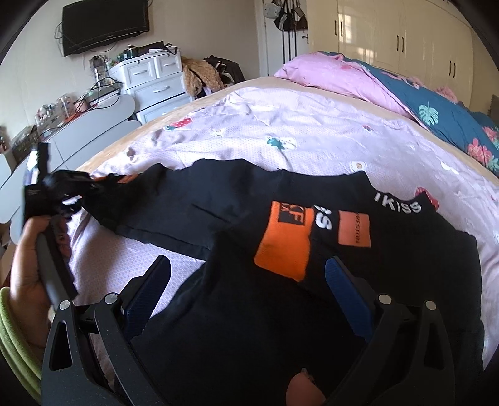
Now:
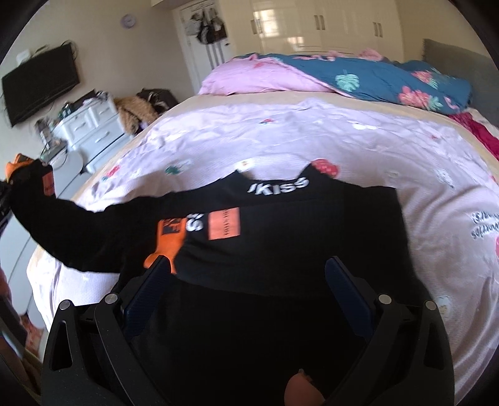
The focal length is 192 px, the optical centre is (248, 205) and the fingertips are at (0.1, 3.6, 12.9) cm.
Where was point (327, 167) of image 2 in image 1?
[430, 198]
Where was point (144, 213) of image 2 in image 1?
[252, 184]
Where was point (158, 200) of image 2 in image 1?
[269, 174]
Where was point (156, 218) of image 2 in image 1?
[267, 196]
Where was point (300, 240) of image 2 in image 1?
[422, 267]
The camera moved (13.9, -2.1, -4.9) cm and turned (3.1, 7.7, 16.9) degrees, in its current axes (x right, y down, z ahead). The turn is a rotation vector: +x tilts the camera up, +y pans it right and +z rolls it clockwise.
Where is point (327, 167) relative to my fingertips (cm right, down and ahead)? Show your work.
Match in image 1: (430, 198)
Lens distortion: too large to triangulate
Depth ~ 32.6 cm
Right of the camera ~ 14.5 cm
Down from the camera ~ -6.8 cm
From the fingertips = (right, down, depth) - fingertips = (14.5, -6.8, 32.6) - (0.1, 3.6, 12.9) = (14.4, -10.4, 19.7) cm
Between the fingers? no
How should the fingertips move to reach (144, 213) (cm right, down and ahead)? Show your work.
Match in image 1: (252, 184)
Lens distortion: too large to triangulate
Depth ~ 29.3 cm
Right of the camera ~ -17.7 cm
Down from the camera ~ 1.4 cm
From the fingertips = (right, down, depth) - fingertips = (-17.7, 1.4, 29.3) - (0.1, 3.6, 12.9) = (-17.8, -2.2, 16.4) cm
Between the fingers? no
